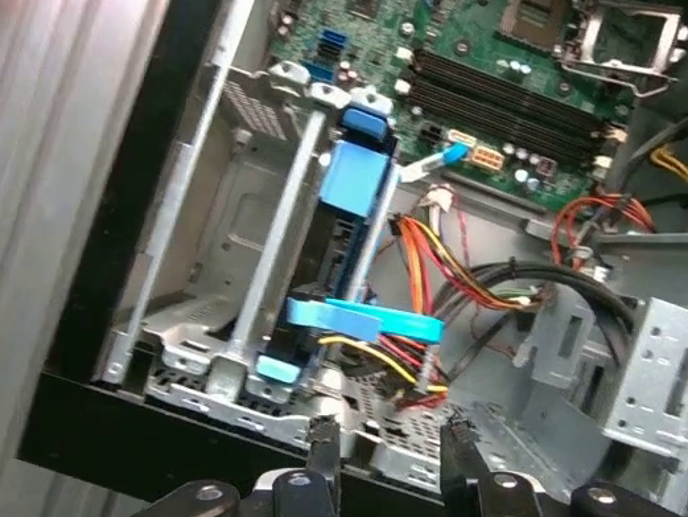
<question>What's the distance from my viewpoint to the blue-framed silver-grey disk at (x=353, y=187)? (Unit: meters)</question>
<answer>0.214</answer>
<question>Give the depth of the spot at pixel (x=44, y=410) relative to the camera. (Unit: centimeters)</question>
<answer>19.8</answer>
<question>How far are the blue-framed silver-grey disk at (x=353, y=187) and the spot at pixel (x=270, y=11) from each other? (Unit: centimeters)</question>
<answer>17.3</answer>
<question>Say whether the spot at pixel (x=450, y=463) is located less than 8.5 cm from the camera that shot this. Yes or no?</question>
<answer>no</answer>
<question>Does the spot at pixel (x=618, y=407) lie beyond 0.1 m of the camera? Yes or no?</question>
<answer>yes</answer>
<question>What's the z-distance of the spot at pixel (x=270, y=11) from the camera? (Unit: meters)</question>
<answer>0.323</answer>
